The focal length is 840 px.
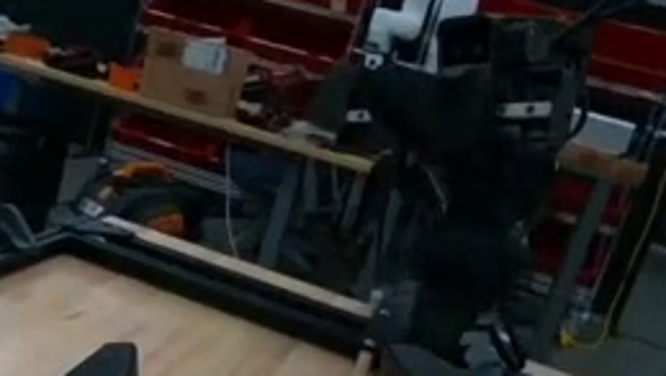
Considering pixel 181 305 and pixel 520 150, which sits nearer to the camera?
pixel 520 150

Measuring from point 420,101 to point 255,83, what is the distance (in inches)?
103.10

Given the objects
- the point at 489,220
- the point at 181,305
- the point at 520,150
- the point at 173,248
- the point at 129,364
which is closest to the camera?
the point at 129,364

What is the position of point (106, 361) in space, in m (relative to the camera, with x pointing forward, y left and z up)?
(0.096, 0.027, -0.021)

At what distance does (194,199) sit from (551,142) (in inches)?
88.32

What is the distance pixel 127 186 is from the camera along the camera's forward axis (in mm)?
2428

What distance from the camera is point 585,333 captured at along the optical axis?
4038 millimetres

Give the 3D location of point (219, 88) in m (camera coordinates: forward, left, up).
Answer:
(2.896, 0.399, 0.342)

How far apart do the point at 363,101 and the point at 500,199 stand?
0.571ft

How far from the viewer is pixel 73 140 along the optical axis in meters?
3.354

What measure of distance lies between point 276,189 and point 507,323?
9.032 ft

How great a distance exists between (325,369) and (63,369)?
240 millimetres

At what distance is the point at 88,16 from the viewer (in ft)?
14.211

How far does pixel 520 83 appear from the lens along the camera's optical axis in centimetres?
58.7

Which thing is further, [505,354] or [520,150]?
[505,354]

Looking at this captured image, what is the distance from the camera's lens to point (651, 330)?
166.79 inches

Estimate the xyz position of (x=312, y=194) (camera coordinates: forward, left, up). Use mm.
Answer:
(3385, 94, -28)

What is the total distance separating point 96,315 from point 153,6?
3.794 meters

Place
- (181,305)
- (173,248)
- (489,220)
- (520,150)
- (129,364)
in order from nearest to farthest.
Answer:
(129,364)
(520,150)
(489,220)
(181,305)
(173,248)

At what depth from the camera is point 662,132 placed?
438.0 centimetres

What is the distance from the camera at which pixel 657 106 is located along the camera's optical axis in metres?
4.401

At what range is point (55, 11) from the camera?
4327mm

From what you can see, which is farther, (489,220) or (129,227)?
(129,227)
